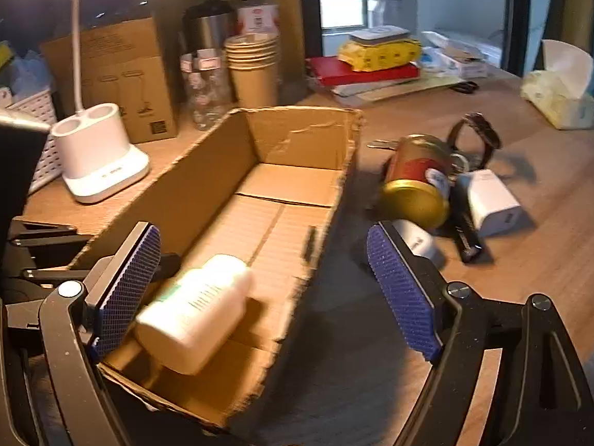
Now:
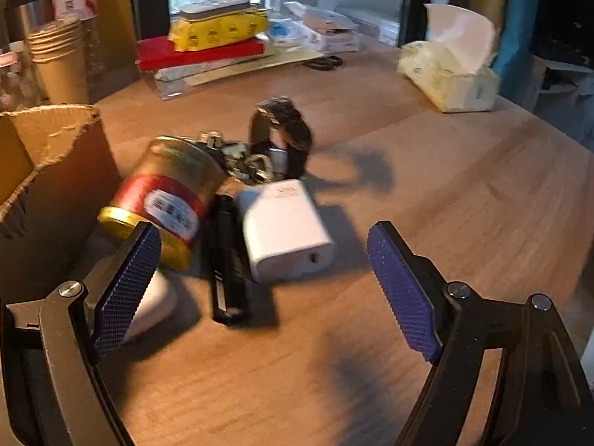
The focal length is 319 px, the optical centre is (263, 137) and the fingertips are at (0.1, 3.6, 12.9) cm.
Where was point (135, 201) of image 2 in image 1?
[418, 175]
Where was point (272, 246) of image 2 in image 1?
[492, 207]
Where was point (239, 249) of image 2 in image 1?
[467, 212]
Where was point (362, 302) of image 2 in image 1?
[535, 247]
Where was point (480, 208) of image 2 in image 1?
[590, 196]
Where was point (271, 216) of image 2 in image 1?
[484, 190]
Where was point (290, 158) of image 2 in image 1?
[485, 154]
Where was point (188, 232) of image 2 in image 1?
[446, 197]
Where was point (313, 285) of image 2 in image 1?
[506, 237]
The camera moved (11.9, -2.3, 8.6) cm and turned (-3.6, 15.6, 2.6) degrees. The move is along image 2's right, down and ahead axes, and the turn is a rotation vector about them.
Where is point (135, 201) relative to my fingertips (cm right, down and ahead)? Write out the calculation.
In image 1: (418, 175)
Lens distortion: too large to triangulate
Estimated depth ~ 15.1 cm
Right of the camera ~ -6.5 cm
Down from the camera ~ 3.3 cm
Offset = (right, down, depth) - fingertips = (-6.5, 3.3, 15.1) - (0.1, 3.6, 12.9) = (-6.6, -0.3, 2.2) cm
Would closing now pinch that exact spot? no
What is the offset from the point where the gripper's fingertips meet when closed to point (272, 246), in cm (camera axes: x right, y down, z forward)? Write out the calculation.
In image 1: (492, 207)
Lens distortion: too large to triangulate
Estimated depth ~ 16.2 cm
Right of the camera ~ 0.5 cm
Down from the camera ~ 5.8 cm
Offset = (right, down, depth) - fingertips = (0.5, 5.8, 16.2) - (0.1, 3.6, 12.9) = (0.4, 2.2, 3.3) cm
Would closing now pinch that exact spot? no
